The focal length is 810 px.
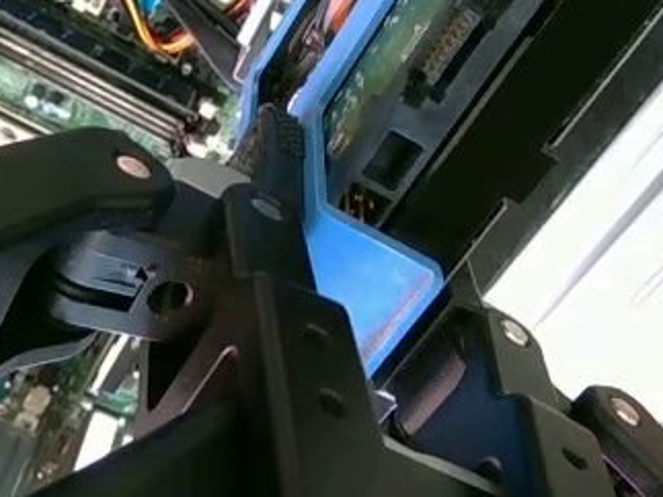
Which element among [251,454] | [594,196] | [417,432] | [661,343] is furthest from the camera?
[661,343]

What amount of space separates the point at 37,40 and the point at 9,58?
1.7 cm

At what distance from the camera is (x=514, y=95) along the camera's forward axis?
13.3 cm

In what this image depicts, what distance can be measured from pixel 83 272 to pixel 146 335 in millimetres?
13

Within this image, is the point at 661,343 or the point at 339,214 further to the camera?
the point at 661,343

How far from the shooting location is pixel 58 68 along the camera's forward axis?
373 mm

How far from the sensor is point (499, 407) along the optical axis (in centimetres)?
10.6

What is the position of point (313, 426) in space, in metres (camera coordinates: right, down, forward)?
(-0.002, 0.017, 0.076)

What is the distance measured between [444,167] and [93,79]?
0.279 meters

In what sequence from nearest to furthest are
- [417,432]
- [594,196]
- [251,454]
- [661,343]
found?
[251,454]
[417,432]
[594,196]
[661,343]

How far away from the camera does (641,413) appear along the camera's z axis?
123 millimetres

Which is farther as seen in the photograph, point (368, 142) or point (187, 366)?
point (368, 142)

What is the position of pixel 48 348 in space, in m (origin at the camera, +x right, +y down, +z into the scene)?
(-0.036, 0.013, 0.101)

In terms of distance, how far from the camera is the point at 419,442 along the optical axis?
0.406 ft

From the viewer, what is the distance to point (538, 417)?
0.100 metres

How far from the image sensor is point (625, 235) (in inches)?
17.80

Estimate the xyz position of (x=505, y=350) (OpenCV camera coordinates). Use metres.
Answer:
(0.025, 0.015, 0.120)

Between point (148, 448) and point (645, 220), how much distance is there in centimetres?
41.8

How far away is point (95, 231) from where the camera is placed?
9.9 centimetres

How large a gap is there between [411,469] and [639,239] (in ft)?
1.311

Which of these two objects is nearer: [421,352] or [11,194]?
[11,194]

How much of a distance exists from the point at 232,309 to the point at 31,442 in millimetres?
387

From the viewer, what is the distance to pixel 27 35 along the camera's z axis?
0.367m
